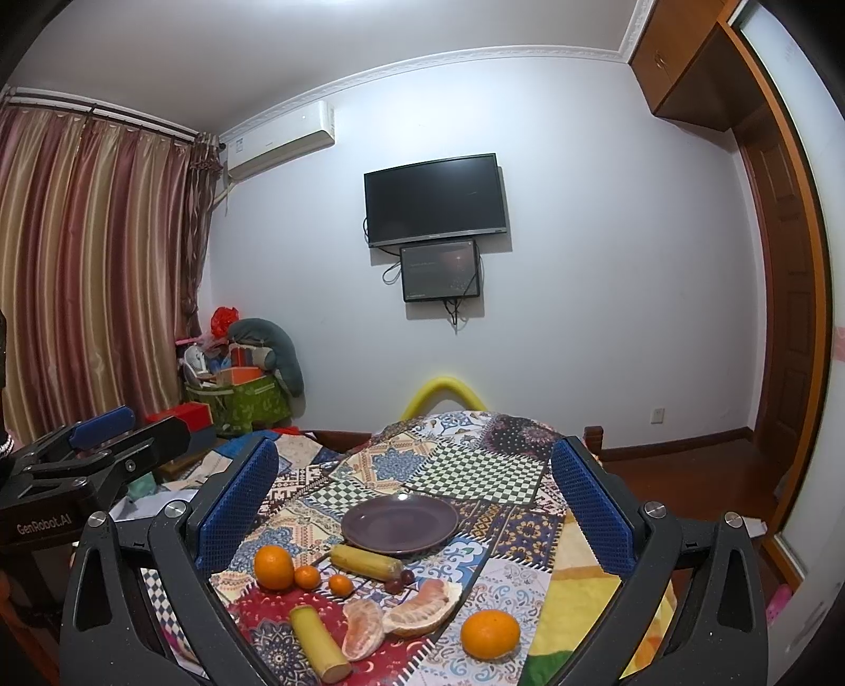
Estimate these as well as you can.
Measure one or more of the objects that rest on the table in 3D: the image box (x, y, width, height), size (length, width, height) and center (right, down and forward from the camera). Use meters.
- orange fruit: [253, 545, 41, 45], [0.047, 0.041, 0.055], [-0.190, 0.300, 0.317] m
- orange fruit: [328, 574, 26, 23], [0.026, 0.016, 0.022], [-0.100, 0.311, 0.320] m
- orange fruit: [294, 565, 27, 25], [0.035, 0.016, 0.022], [-0.150, 0.313, 0.328] m

